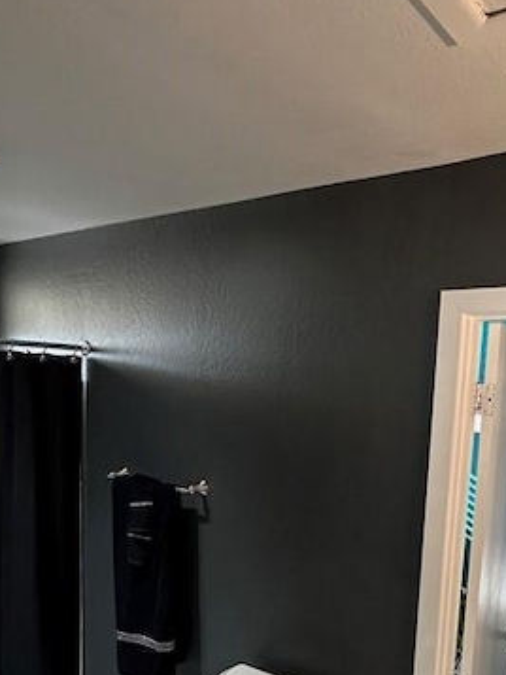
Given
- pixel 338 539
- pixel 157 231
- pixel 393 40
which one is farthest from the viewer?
pixel 157 231

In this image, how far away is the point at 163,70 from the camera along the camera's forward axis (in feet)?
4.42

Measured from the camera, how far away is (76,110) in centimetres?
155

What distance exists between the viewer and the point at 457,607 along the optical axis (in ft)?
5.30

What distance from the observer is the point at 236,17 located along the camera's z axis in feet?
3.77

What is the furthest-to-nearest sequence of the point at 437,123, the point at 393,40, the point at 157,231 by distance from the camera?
the point at 157,231 > the point at 437,123 > the point at 393,40

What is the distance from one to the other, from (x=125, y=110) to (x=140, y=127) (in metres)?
0.09

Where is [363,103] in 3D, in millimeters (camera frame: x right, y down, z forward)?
(237, -456, 1422)

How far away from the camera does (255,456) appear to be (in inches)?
80.7

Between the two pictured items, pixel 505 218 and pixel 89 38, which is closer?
pixel 89 38

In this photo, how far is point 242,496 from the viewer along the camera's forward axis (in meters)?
2.07

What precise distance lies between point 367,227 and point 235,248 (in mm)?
487

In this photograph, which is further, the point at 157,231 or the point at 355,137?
the point at 157,231

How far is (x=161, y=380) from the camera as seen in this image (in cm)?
237

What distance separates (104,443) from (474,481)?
1.53 m

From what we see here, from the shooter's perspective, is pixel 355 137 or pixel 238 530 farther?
pixel 238 530

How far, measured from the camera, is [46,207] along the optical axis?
235cm

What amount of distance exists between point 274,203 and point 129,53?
862mm

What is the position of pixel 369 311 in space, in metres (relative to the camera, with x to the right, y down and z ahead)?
(0.34, -0.05, 1.85)

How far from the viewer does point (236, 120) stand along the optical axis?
1.56 metres

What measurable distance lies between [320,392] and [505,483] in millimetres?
635

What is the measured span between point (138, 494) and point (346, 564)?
2.79 feet

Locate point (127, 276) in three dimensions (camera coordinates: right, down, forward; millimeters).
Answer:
(-467, -186, 2506)
